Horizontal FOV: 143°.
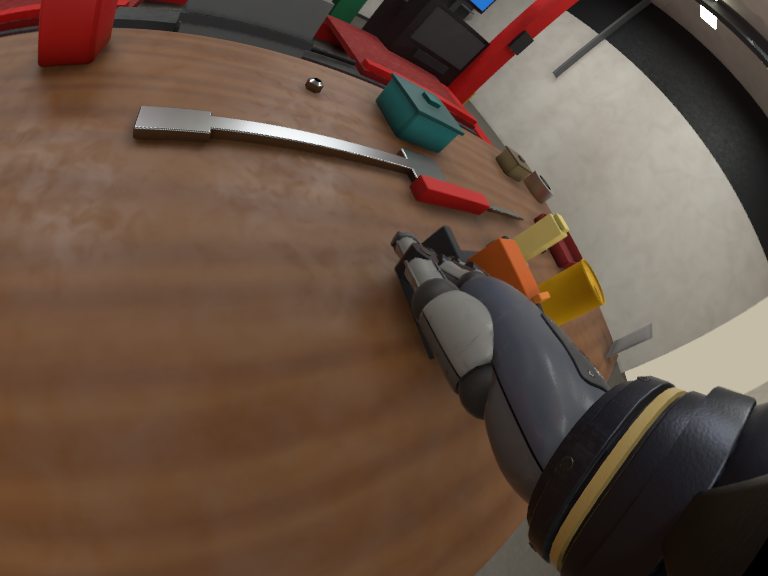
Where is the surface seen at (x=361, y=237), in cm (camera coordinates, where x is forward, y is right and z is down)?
(31.4, -2.3, -5.2)

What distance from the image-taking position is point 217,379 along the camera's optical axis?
174 mm

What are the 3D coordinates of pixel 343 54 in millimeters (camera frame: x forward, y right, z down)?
(3010, -499, -2876)

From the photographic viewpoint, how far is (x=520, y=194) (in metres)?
0.787

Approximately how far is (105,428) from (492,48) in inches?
186.73

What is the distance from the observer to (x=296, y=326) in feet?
0.743

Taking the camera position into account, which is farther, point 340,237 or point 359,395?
point 340,237

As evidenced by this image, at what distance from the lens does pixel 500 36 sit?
2.958 m

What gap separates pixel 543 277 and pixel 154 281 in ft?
2.136

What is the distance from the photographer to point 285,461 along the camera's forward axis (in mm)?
174

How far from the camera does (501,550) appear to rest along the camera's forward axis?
1204 millimetres

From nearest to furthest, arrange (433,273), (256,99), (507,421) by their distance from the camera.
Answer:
(507,421), (433,273), (256,99)

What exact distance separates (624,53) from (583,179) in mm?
2739

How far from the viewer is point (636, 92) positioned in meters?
3.201

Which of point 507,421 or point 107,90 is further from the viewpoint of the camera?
point 107,90

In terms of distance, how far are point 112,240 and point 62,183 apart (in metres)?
0.083

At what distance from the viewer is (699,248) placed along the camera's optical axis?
2.875 m

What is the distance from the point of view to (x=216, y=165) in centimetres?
24.3

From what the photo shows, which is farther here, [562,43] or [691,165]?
[562,43]

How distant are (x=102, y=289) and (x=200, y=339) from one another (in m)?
0.081

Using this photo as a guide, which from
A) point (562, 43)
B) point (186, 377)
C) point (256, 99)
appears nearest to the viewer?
point (186, 377)

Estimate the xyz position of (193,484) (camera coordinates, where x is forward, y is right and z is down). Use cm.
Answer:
(13.2, -11.4, 11.7)

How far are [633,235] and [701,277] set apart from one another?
4.509ft
